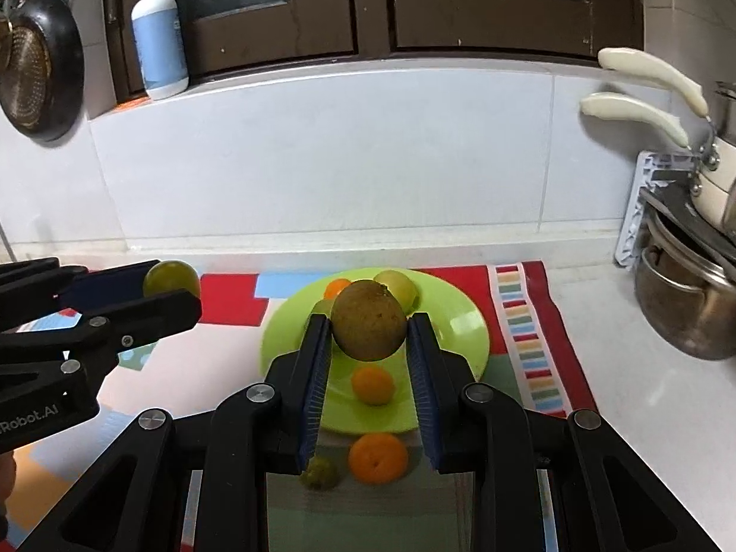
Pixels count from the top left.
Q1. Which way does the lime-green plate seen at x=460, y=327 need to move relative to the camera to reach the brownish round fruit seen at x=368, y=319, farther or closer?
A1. Closer.

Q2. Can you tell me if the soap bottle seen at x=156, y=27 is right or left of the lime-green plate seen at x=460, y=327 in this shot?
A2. Left.

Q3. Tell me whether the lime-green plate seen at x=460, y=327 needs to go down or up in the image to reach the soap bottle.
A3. Up.

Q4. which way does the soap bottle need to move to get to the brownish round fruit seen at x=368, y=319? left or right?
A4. Right.

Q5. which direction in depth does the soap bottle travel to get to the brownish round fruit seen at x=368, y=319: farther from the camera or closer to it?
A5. Closer.

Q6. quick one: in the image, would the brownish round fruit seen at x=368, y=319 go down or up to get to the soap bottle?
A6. Up.

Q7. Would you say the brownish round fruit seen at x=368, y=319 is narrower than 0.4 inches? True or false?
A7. False.

